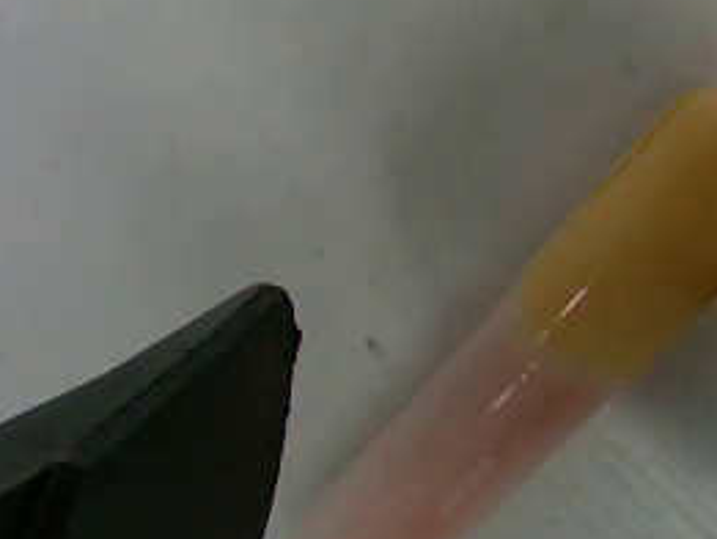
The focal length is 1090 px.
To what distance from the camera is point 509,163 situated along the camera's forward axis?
6.39 inches

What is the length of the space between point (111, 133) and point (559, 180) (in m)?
0.083

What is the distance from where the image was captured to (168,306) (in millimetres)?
201

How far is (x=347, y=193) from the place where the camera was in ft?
0.583

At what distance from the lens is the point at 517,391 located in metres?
0.164

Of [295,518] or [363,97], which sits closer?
[363,97]

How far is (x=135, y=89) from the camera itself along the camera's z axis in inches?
7.65

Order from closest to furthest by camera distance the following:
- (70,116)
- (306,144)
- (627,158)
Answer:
(627,158)
(306,144)
(70,116)

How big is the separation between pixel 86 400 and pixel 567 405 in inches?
3.09

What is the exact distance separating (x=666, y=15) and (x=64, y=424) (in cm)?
9.4

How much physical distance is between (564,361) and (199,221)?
0.070 meters

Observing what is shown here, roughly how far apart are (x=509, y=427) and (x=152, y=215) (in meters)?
0.074

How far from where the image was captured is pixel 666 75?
0.147 metres

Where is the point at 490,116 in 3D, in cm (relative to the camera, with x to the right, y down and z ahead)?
(2.0, -2.3, 16.2)

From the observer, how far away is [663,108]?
14.9cm

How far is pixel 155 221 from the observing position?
0.650 feet

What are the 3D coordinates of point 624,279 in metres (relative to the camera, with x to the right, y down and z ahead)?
(0.038, 0.001, 0.151)

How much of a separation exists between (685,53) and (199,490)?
0.280 ft

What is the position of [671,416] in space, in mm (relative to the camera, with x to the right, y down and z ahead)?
(46, 22, 158)

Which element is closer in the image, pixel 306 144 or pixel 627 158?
pixel 627 158

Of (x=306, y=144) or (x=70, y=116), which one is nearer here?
(x=306, y=144)

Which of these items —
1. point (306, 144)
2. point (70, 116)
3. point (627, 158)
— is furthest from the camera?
point (70, 116)

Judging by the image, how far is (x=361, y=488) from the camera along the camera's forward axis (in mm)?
185
